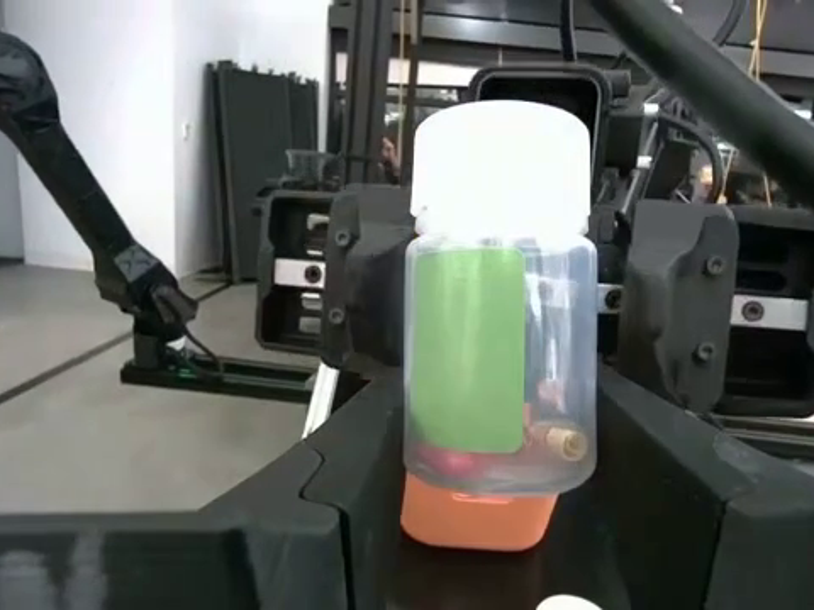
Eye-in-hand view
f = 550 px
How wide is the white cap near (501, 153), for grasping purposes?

3.1 cm

